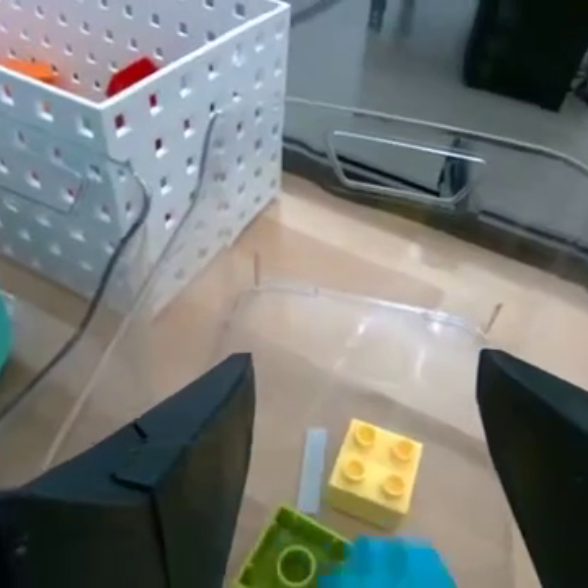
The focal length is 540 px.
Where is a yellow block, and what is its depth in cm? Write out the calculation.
Location: (371, 482)
Endpoints: (360, 518), (391, 432)
Size in the image = √((391 - 360)² + (518 - 432)²) = 91 px
Real size ≈ 3.7 cm
Distance from the camera = focal length × real size / size in the image = 540 × 3.7 / 91 = 22.0 cm
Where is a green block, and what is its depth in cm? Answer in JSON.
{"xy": [299, 552], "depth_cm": 18.6}
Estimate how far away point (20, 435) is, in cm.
23.2
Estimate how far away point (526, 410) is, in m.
0.09
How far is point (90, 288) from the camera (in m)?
0.28
